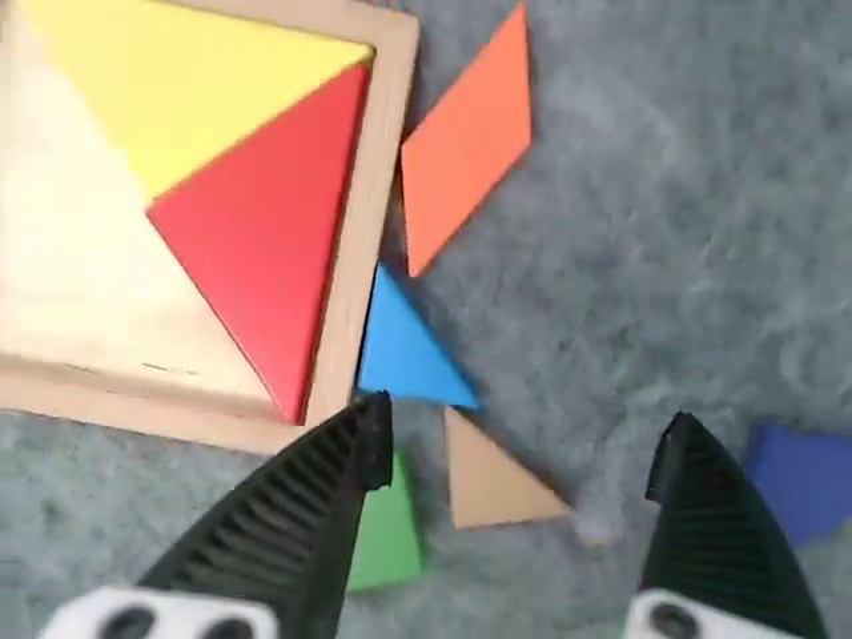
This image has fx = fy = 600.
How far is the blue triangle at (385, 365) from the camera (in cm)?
16.6
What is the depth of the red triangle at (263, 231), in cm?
15.6
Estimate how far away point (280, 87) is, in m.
0.16
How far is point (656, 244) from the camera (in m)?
0.17
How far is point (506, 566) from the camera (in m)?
0.18
